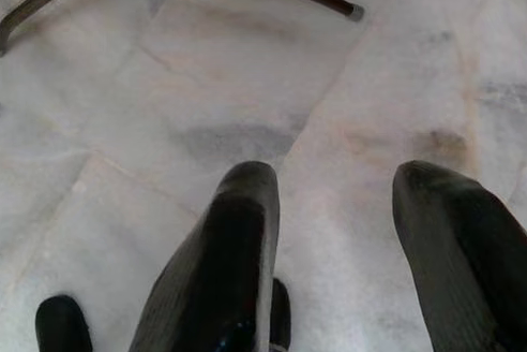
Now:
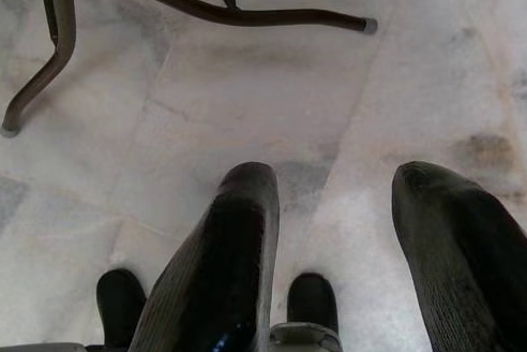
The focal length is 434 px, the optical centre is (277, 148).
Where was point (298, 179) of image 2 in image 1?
[264, 144]
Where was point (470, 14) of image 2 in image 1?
[452, 19]
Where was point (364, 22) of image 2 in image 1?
[352, 7]
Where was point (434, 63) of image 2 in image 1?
[410, 58]
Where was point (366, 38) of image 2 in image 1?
[352, 24]
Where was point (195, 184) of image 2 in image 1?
[166, 131]
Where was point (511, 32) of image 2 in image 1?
[486, 43]
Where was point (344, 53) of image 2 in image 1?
[328, 34]
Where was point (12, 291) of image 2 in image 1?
out of view
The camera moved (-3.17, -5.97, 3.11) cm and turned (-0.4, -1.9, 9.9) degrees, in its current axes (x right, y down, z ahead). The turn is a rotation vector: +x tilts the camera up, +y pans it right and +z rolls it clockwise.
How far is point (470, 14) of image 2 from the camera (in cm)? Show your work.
Match in image 1: (452, 19)
Lens distortion: small
Without the rotation = (452, 19) rotated by (0.4, 1.9, -9.9) degrees = (444, -16)
Shift in y = -16 − 14 = -30 px
Pixels from centre = -16 − 148 = -164 px
Depth = (focal length × move down − pixels from centre × move ahead) / shift = (434 × (-5.97) − (-164) × 3.11) / (-30) = (-2590.98 − (-510.04)) / (-30) = -2080.94 / (-30) = 69.4 cm
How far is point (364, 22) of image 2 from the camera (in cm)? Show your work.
Match in image 1: (352, 7)
Lens distortion: small
Without the rotation = (352, 7) rotated by (0.4, 1.9, -9.9) degrees = (341, -9)
Shift in y = -9 − 22 = -31 px
Pixels from centre = -9 − 148 = -157 px
Depth = (focal length × move down − pixels from centre × move ahead) / shift = (434 × (-5.97) − (-157) × 3.11) / (-31) = (-2590.98 − (-488.27)) / (-31) = -2102.71 / (-31) = 67.8 cm
